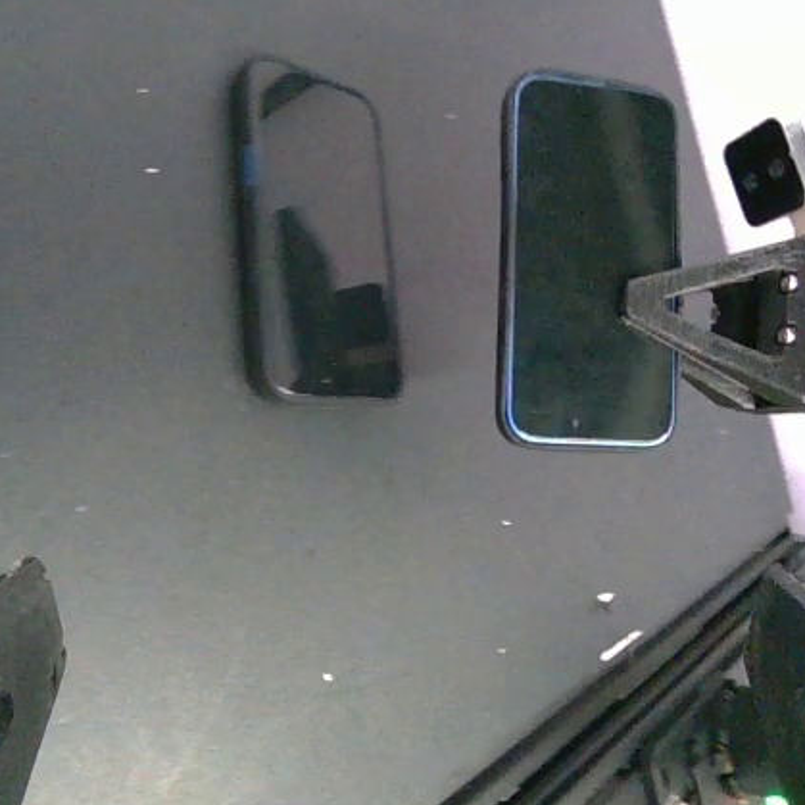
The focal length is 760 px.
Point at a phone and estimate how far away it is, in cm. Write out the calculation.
Pixel: (592, 200)
Opposite edges: (586, 447), (592, 80)
Size in the image = √((592 - 586)² + (447 - 80)²) = 367 px
Physical size ≈ 14.7 cm
Distance from the camera = focal length · physical size / size in the image = 760 · 14.7 / 367 = 30.4 cm
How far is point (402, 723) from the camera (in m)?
0.308
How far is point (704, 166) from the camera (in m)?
0.690
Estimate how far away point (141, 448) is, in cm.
25.3
